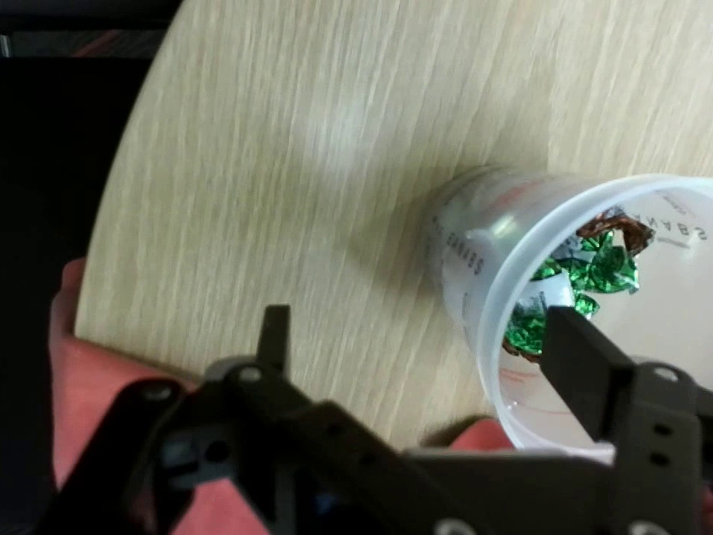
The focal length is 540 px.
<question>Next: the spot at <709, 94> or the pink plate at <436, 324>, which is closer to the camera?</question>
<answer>Not in view.</answer>
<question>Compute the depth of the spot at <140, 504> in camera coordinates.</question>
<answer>Roughly 81 mm.</answer>
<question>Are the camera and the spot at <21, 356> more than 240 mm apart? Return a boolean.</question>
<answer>True</answer>
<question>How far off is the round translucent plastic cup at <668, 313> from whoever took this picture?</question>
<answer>Roughly 212 mm.</answer>
